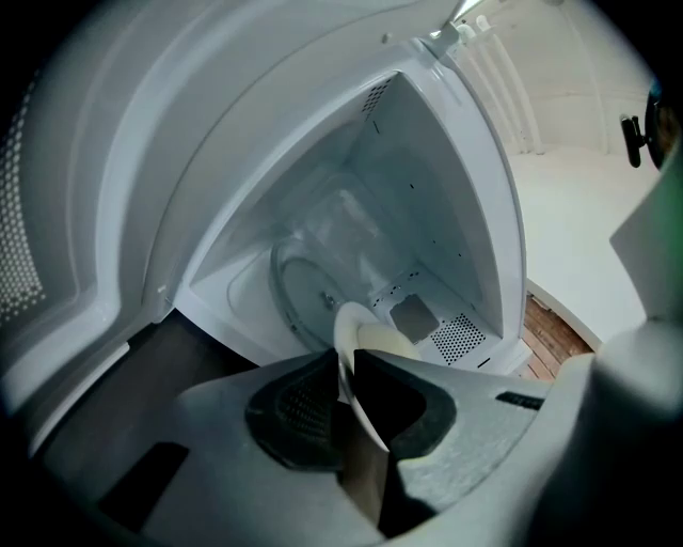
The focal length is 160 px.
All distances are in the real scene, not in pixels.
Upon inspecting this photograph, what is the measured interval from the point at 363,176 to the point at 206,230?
10.38 inches

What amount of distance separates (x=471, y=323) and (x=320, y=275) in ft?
0.851

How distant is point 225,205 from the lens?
65mm

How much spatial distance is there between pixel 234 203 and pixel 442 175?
4.88 inches

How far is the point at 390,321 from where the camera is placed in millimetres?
318

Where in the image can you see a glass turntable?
[305, 294]

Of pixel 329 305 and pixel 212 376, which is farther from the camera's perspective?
pixel 329 305

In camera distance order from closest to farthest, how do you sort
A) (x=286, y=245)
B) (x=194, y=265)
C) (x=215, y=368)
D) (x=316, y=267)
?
(x=194, y=265)
(x=215, y=368)
(x=286, y=245)
(x=316, y=267)

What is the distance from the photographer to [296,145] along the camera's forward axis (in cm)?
6.2

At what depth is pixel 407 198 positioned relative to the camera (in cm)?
21.3

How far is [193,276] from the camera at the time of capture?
8.4 centimetres

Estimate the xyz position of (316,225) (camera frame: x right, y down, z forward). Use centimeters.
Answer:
(-5.6, -9.7, 33.3)

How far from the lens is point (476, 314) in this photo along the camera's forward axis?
0.197 m

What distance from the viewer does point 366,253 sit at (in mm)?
368

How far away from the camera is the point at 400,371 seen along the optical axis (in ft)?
0.221

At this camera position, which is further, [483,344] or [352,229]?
[352,229]

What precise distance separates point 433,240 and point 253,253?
0.863ft

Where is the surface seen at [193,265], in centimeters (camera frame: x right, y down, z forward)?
(-9.2, -0.4, 7.8)
